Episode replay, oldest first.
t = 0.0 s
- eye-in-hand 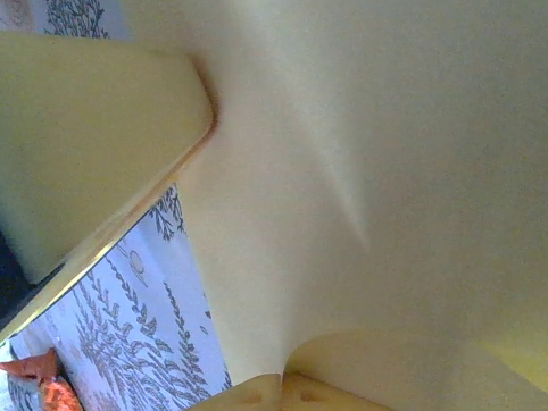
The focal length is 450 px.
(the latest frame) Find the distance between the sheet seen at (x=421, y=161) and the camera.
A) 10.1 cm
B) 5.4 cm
B
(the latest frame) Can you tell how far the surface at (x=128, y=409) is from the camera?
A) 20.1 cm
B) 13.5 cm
A
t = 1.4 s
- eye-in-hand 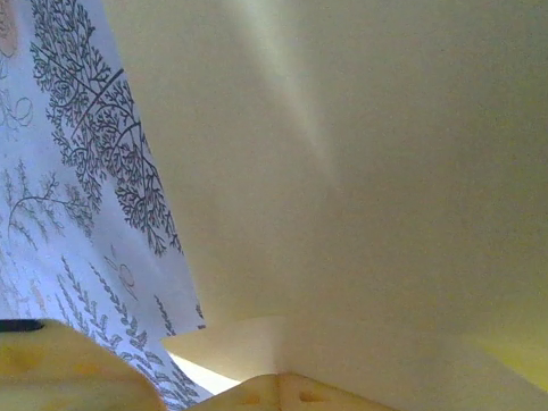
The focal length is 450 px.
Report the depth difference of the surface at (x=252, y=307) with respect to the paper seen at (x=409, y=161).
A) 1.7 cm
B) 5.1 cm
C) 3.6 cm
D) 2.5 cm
C
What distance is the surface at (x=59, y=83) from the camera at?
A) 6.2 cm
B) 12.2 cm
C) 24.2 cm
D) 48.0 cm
B
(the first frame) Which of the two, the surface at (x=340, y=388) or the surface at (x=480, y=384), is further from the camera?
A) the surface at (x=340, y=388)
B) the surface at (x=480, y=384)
A
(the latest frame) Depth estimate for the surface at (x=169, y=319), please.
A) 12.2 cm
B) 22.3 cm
A
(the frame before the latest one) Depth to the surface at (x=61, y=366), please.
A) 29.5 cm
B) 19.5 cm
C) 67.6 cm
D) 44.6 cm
A
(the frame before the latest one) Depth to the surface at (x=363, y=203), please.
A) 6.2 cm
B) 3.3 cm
A
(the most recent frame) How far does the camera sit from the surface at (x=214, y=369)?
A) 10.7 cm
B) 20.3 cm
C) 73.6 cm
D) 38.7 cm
A
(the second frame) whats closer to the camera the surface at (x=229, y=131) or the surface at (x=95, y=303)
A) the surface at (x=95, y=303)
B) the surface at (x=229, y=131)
B
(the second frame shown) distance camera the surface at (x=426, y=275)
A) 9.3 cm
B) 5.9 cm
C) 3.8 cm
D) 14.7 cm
B
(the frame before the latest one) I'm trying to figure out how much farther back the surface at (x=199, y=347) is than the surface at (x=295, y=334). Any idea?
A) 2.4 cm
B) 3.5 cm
B
